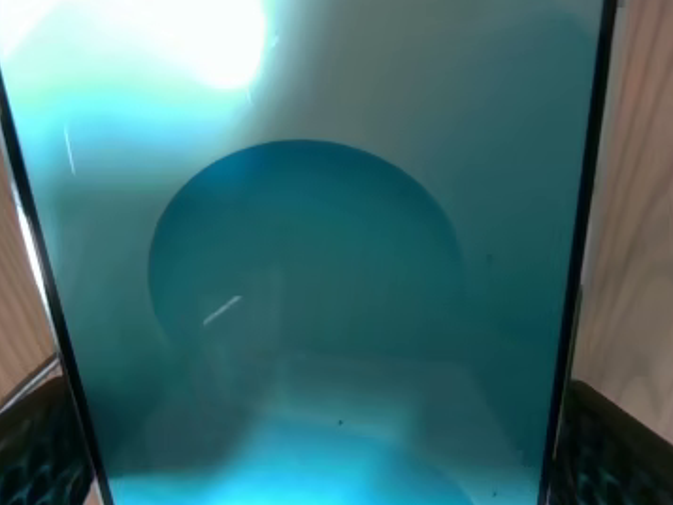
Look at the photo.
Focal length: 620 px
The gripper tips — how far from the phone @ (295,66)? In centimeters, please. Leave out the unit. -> 5.6
